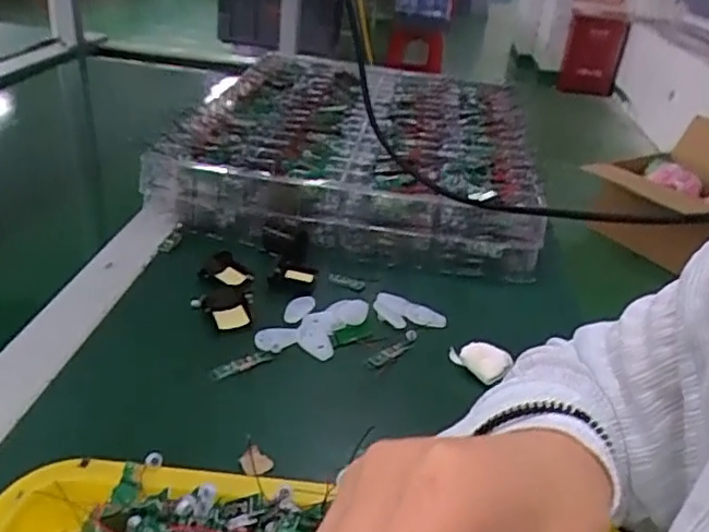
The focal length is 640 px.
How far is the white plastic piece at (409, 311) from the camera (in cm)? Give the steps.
Opposite edges: (374, 300), (444, 327)
True span: about 6.5 cm
Span in pixels = sqrt((444 - 374)^2 + (327 - 300)^2) = 75 px
Distance = focal length * true span / span in pixels = 640 * 6.5 / 75 = 55.5 cm
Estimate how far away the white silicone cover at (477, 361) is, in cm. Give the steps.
Opposite edges: (452, 346), (500, 379)
True span: about 4.4 cm
Span in pixels = sqrt((500 - 452)^2 + (379 - 346)^2) = 58 px
Distance = focal length * true span / span in pixels = 640 * 4.4 / 58 = 48.6 cm
